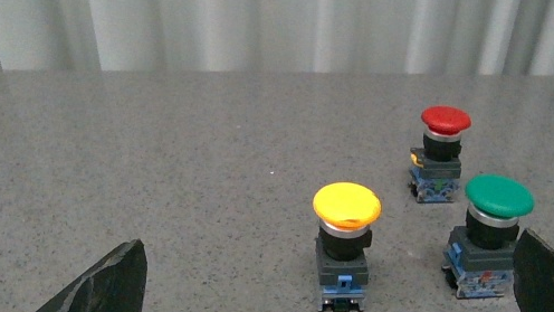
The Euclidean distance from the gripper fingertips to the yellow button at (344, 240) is 157 mm.
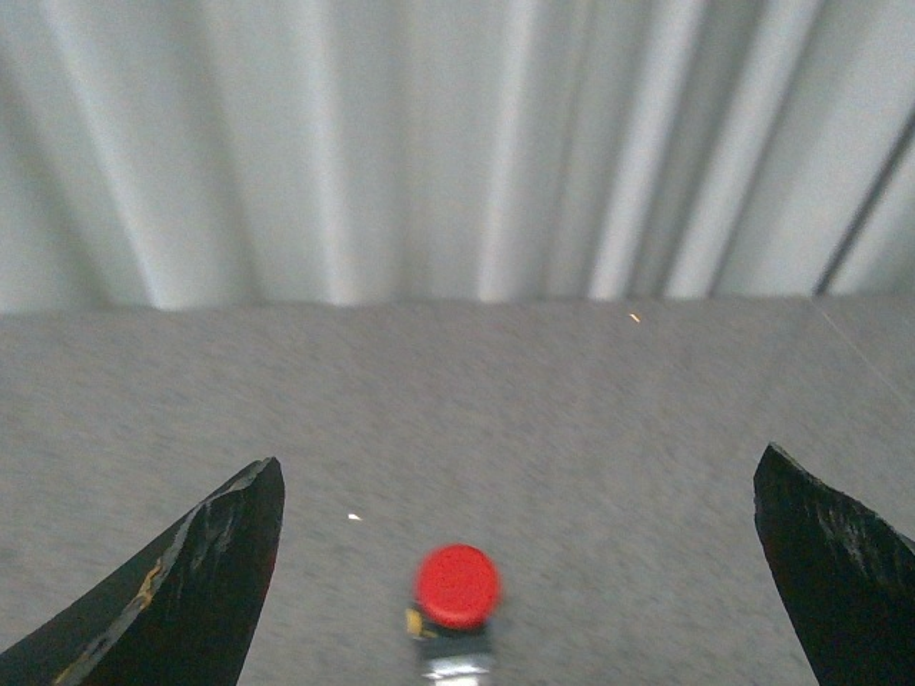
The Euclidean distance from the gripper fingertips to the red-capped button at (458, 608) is 172 mm.
